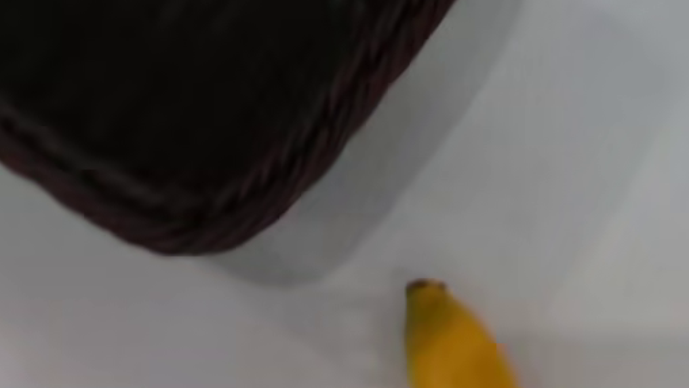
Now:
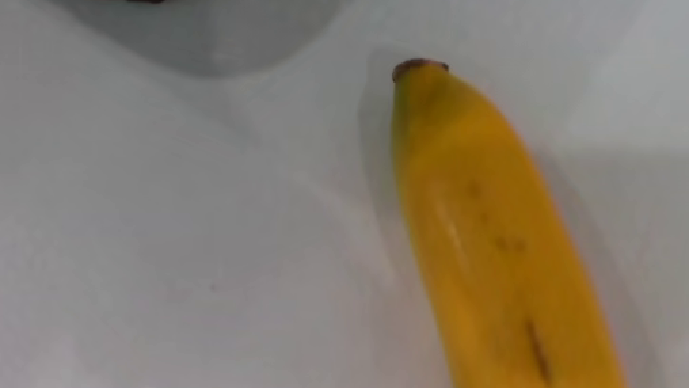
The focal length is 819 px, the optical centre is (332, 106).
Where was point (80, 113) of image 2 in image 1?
[182, 310]
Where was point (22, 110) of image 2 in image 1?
[141, 307]
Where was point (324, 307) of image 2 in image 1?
out of view
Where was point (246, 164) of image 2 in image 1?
[301, 350]
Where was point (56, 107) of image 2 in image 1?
[165, 305]
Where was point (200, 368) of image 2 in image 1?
out of view
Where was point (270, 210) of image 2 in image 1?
[318, 387]
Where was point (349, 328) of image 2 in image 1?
out of view
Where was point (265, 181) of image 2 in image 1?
[314, 363]
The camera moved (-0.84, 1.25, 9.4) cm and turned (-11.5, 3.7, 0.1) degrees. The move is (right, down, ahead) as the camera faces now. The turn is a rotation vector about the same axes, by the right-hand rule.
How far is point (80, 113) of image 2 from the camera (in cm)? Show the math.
In image 1: (182, 310)
Lens distortion: small
Without the rotation = (182, 310) rotated by (11.5, -3.7, -0.1) degrees = (132, 143)
Disparity in x = 132 − 80 = 52 px
Pixels from centre = 132 − 332 = -200 px
Depth = (focal length × move right − pixels from centre × move ahead) / disparity = (819 × (-0.84) − (-200) × 9.4) / 52 = (-687.96 − (-1880)) / 52 = 1192.04 / 52 = 22.9 cm
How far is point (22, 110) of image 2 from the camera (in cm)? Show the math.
In image 1: (141, 307)
Lens distortion: small
Without the rotation = (141, 307) rotated by (11.5, -3.7, -0.1) degrees = (91, 141)
Disparity in x = 91 − 22 = 69 px
Pixels from centre = 91 − 332 = -241 px
Depth = (focal length × move right − pixels from centre × move ahead) / disparity = (819 × (-0.84) − (-241) × 9.4) / 69 = (-687.96 − (-2265.4)) / 69 = 1577.44 / 69 = 22.9 cm
